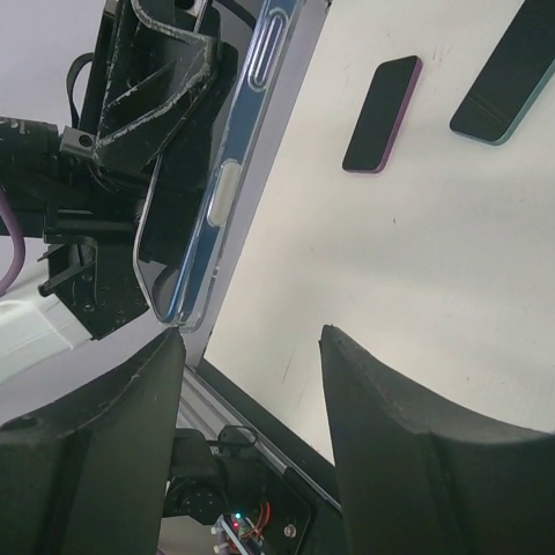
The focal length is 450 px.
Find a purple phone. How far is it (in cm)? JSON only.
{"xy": [394, 80], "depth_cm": 54.9}
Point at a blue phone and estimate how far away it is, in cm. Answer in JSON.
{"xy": [546, 28], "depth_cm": 40.7}
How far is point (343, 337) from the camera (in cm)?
13.4
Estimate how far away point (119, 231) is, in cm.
29.7
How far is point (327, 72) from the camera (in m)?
0.684
